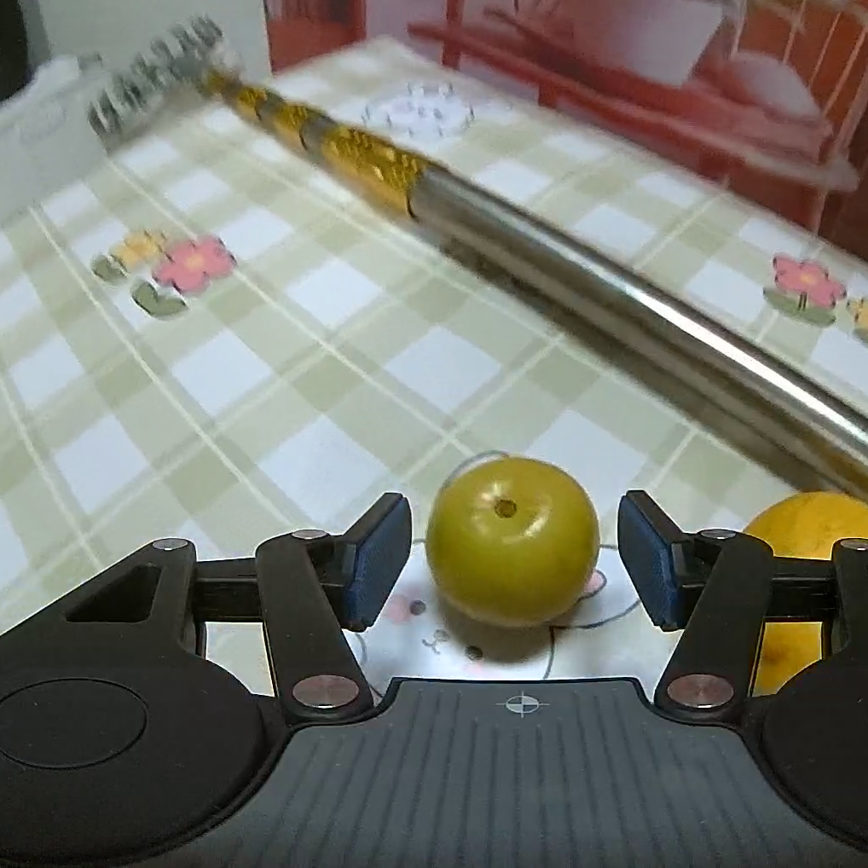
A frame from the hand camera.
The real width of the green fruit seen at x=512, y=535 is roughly 46 millimeters.
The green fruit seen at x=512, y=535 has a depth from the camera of 158 millimeters.
